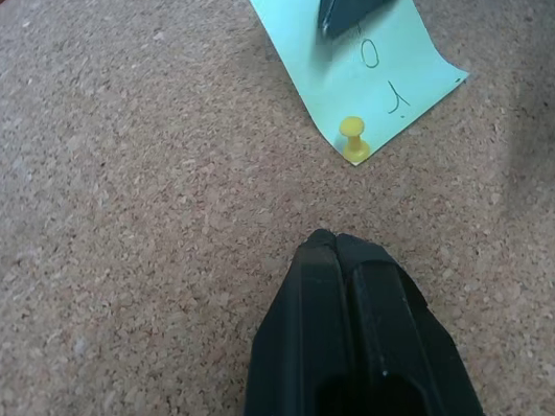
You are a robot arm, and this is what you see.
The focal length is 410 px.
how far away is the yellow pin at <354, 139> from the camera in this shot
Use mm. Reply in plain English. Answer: The yellow pin at <354, 139> is at a depth of 114 millimetres.
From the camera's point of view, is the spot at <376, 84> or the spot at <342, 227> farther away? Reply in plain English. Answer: As for the spot at <342, 227> and the spot at <376, 84>, the farther away is the spot at <376, 84>.
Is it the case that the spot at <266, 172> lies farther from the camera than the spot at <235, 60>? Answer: no
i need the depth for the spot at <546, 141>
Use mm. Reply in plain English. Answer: The camera is separated from the spot at <546, 141> by 117 millimetres.
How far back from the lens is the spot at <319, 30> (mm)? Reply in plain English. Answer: The estimated depth of the spot at <319, 30> from the camera is 125 millimetres.
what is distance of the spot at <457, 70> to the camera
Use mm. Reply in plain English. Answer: The camera depth at the spot at <457, 70> is 135 millimetres.
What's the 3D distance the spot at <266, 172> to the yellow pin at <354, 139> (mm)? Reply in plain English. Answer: The segment joining the spot at <266, 172> and the yellow pin at <354, 139> has a length of 28 millimetres.
